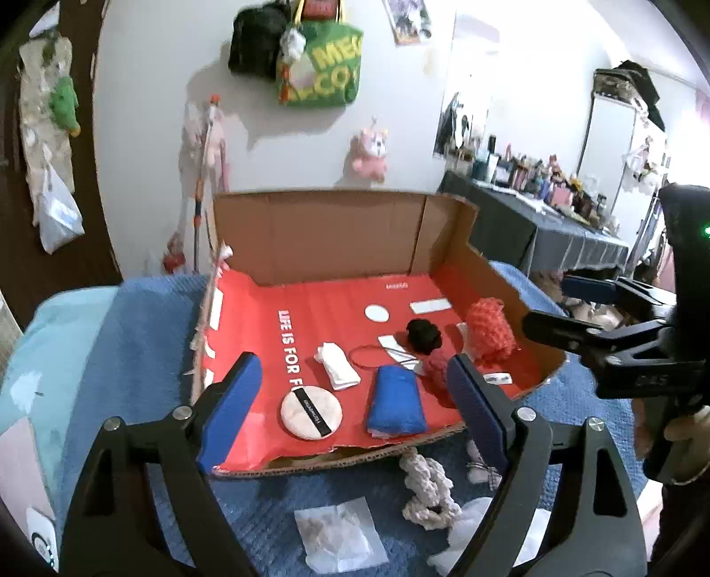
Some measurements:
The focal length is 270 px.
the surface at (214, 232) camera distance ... 29 centimeters
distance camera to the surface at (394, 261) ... 41 centimeters
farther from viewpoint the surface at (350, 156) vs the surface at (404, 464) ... the surface at (350, 156)
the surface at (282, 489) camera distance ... 17 centimeters
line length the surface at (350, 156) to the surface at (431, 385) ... 114 centimeters
